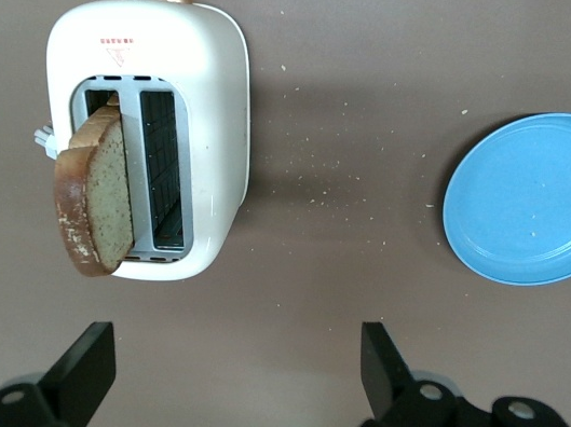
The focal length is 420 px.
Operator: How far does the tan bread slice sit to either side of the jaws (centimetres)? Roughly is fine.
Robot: Left: 10 cm.
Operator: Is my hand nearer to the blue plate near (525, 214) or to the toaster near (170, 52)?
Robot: The toaster.
